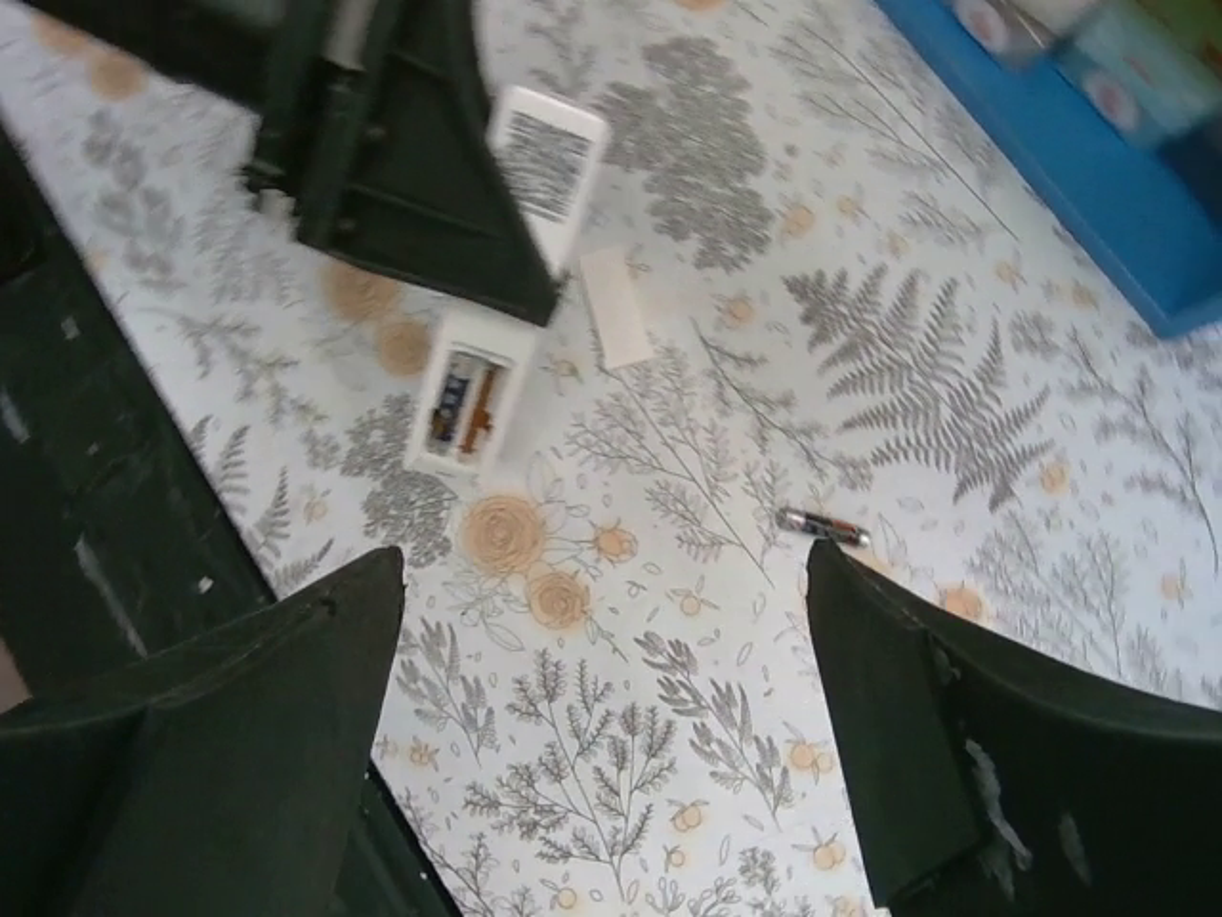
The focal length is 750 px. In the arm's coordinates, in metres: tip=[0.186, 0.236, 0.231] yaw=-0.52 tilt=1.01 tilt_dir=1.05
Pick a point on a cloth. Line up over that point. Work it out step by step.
Cloth: pixel (602, 575)
Going straight down, the gripper lands at: (607, 567)
Offset right in the picture ≈ -0.002 m
Offset up in the picture ≈ -0.004 m
Picture right, in the arm's axes = (cos(yaw), sin(yaw)) = (cos(-0.52), sin(-0.52)) = (0.868, -0.497)
Picture up, in the arm's axes = (-sin(yaw), cos(yaw)) = (0.497, 0.868)
Move = offset right × picture right + offset up × picture up = -0.002 × (0.868, -0.497) + (-0.004) × (0.497, 0.868) = (-0.004, -0.002) m
New position = tip + move = (0.186, 0.236) + (-0.004, -0.002) = (0.182, 0.234) m
Length of the move = √((-0.004)² + (-0.002)²) = 0.004 m
Lined up to begin with (within 0.02 m)? 0.004 < 0.02, so yes
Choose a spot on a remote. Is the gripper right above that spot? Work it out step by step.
Remote: pixel (547, 169)
Going straight down, the gripper lands at: (607, 567)
Offset right in the picture ≈ -0.019 m
Offset up in the picture ≈ 0.125 m
Picture right, in the arm's axes = (cos(yaw), sin(yaw)) = (cos(-0.52), sin(-0.52)) = (0.868, -0.497)
Picture up, in the arm's axes = (-sin(yaw), cos(yaw)) = (0.497, 0.868)
Move = offset right × picture right + offset up × picture up = -0.019 × (0.868, -0.497) + 0.125 × (0.497, 0.868) = (0.046, 0.118) m
New position = tip + move = (0.186, 0.236) + (0.046, 0.118) = (0.232, 0.354) m
Length of the move = √(0.046² + 0.118²) = 0.127 m
Lined up (within 0.02 m)? 0.127 ≥ 0.02, so no
